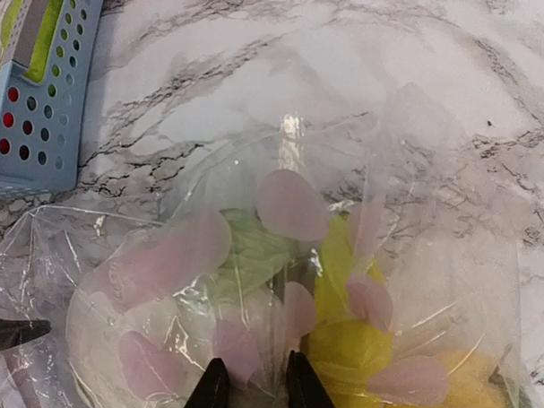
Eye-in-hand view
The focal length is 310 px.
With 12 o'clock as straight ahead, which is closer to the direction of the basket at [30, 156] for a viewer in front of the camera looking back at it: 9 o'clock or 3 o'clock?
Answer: 3 o'clock
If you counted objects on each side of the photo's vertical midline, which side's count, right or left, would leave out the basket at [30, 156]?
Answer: Right
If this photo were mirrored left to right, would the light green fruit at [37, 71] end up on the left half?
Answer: No
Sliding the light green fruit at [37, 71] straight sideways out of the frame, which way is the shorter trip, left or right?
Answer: Left
